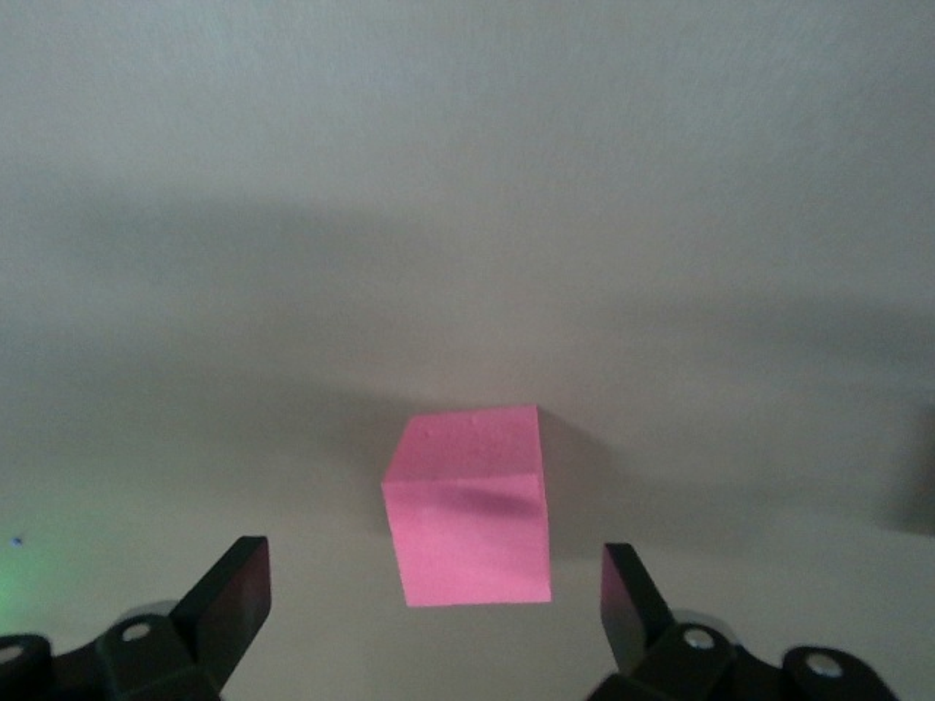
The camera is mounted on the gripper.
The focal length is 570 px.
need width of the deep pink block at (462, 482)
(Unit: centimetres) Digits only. 5.9
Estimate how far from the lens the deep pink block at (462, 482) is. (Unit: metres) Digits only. 0.207
